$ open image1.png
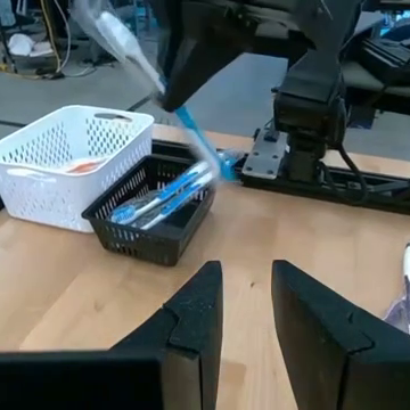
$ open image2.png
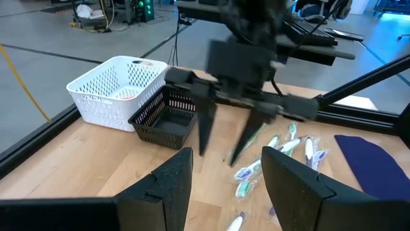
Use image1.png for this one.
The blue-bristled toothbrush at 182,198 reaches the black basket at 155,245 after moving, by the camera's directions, 2.4 cm to the left, 4.9 cm down and 5.3 cm back.
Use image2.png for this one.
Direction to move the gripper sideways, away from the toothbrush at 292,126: left.
